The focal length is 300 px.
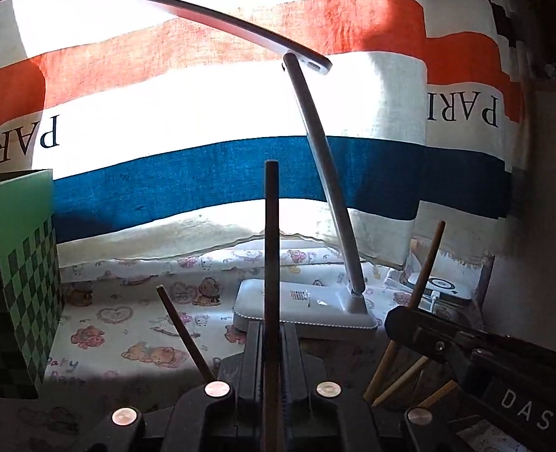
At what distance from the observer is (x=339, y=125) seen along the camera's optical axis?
245 millimetres

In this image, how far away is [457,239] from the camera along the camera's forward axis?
0.28 m

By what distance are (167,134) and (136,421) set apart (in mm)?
252

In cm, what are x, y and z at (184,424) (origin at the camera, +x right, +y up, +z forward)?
(-2.3, -4.8, 5.9)

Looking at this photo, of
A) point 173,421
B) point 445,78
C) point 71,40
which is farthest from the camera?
point 445,78

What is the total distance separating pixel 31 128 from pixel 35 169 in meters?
0.06

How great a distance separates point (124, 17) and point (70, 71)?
76 millimetres

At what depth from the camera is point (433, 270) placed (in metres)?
0.45

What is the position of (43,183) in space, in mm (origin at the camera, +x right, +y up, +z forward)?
(-180, 38, 177)

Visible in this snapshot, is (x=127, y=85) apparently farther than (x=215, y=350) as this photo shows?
Yes

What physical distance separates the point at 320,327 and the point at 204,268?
13.5cm

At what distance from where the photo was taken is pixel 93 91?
9.05 inches

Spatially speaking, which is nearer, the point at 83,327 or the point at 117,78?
the point at 83,327

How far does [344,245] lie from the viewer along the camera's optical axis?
0.26m

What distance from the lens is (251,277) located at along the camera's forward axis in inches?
12.72

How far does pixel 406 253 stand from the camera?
9.92 inches

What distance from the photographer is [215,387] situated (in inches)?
2.94

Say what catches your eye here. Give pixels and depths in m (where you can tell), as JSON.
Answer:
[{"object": "white desk lamp", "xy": [306, 309], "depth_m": 0.256}, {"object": "brown chopstick", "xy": [270, 241]}]
